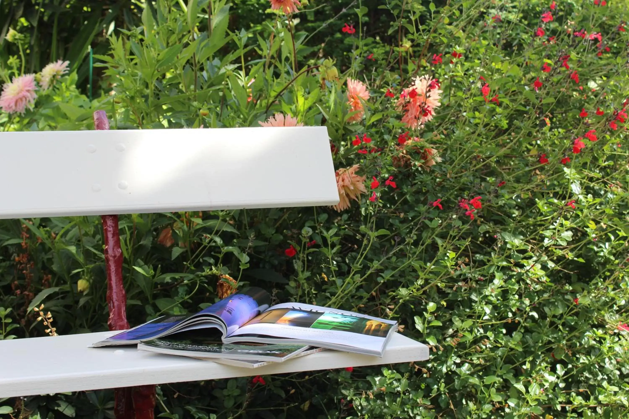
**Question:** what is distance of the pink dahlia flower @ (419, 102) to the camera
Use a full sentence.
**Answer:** The picture puts the pink dahlia flower @ (419, 102) at a depth of 6.0 ft.

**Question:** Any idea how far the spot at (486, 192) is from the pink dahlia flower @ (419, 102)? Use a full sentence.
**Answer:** The 3D distance between the spot at (486, 192) and the pink dahlia flower @ (419, 102) comes to 0.7 ft.

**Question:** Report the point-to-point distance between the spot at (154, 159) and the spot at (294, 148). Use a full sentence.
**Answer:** The spot at (154, 159) and the spot at (294, 148) sit about 0.8 ft from each other.

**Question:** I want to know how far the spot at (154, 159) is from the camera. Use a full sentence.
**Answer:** The camera is separated from the spot at (154, 159) by 5.2 ft.

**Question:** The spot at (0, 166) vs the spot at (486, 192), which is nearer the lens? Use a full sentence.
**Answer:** Between the spot at (0, 166) and the spot at (486, 192), the one that comes first in depth is the spot at (0, 166).

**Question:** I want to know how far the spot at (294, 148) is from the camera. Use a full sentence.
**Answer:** In this image, the depth of the spot at (294, 148) is roughly 5.4 ft.

